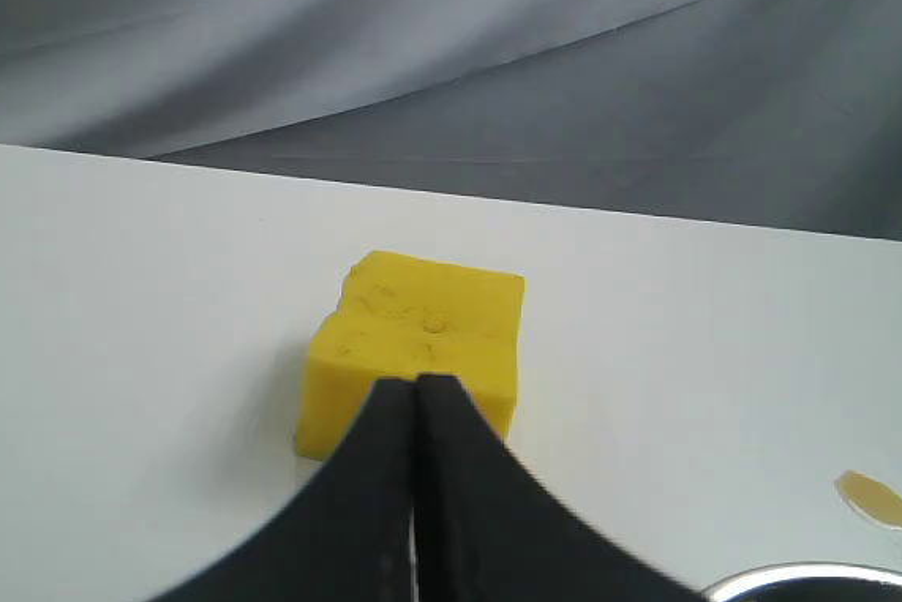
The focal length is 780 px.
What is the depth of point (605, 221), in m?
0.657
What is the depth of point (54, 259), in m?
0.521
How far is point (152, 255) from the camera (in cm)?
53.9
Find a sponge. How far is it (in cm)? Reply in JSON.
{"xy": [413, 316], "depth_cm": 40.4}
